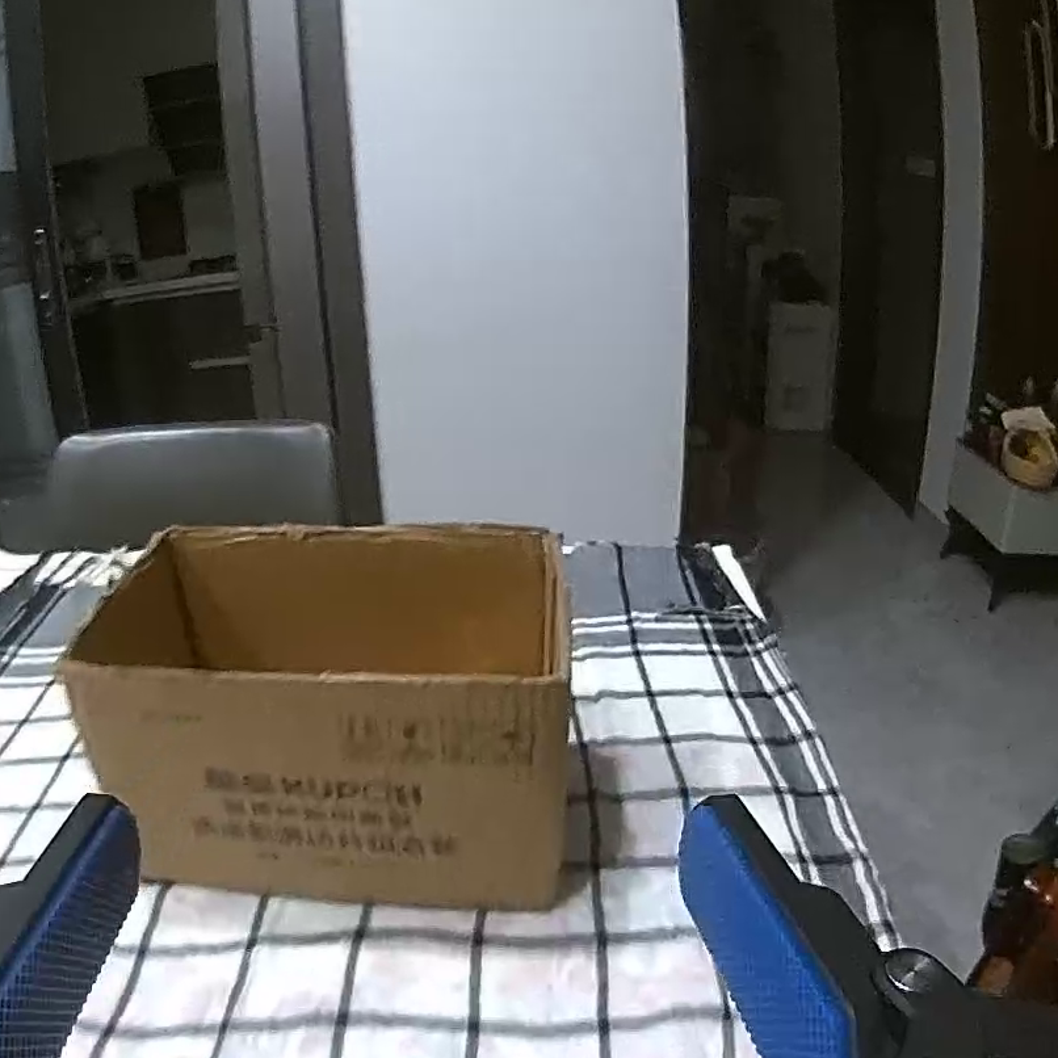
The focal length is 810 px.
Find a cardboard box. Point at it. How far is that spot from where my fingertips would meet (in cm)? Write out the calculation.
Where the fingertips would meet: at (416, 799), depth ≈ 12.9 cm
Cardboard box: at (314, 712), depth ≈ 33.5 cm
Forward = object depth − fingertip depth = 33.5 − 12.9 = 20.6 cm
Right of the fingertips ≈ -4.1 cm
Down from the fingertips ≈ 2.0 cm
Straight-line distance = √(forward² + right² + down²) = √(20.6² + (-4.1)² + 2.0²) = 21.1 cm
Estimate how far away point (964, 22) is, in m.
1.554
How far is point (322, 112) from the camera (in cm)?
127.6
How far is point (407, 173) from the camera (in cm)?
131.0
